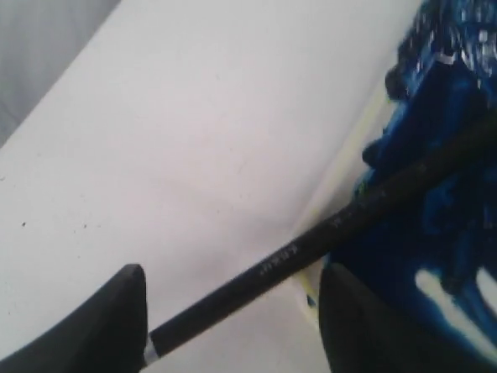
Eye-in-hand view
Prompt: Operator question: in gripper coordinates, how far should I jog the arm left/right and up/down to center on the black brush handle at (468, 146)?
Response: 10.1 cm right / 2.4 cm up

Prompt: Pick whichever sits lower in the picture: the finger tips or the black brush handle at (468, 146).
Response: the finger tips

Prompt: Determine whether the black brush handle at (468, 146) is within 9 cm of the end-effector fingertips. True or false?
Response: false

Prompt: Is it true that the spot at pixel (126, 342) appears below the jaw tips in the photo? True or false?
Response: true

